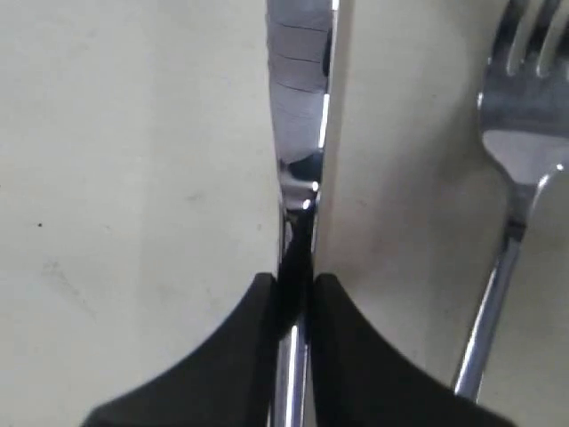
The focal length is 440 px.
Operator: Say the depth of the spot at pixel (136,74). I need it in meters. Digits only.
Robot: 0.131
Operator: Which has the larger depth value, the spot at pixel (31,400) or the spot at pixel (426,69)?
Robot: spot at pixel (31,400)
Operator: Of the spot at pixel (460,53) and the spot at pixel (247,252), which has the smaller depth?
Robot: spot at pixel (460,53)
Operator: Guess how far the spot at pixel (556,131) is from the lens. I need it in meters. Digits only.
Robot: 0.106
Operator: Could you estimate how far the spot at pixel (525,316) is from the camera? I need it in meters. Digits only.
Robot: 0.123
